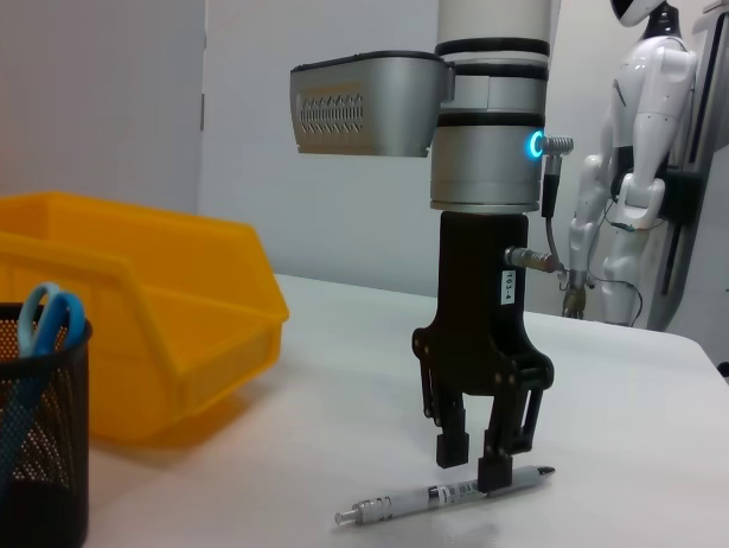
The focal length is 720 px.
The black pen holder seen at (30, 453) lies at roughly 30.4 cm from the camera.
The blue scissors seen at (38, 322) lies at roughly 34.3 cm from the camera.
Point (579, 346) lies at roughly 70.8 cm from the camera.
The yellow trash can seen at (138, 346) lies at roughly 40.8 cm from the camera.
